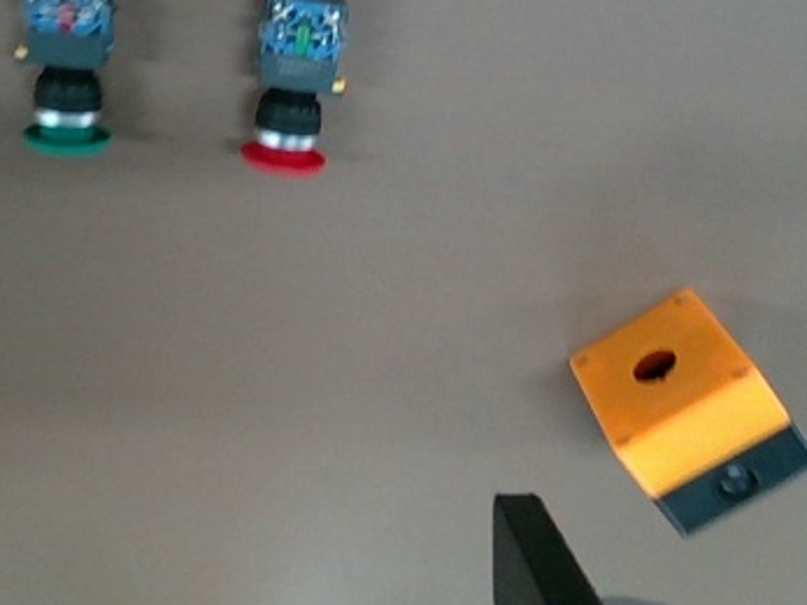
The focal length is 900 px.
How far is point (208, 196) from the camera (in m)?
0.432
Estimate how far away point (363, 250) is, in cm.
44.4
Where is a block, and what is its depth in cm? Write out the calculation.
Location: (689, 413)
Edge pixels: (616, 455), (758, 371)
Size in the image = sqrt((758 - 616)^2 + (455 - 371)^2) = 165 px
Actual size: about 7.1 cm
Distance from the camera = focal length * actual size / size in the image = 900 * 7.1 / 165 = 38.7 cm
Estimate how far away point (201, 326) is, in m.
0.460
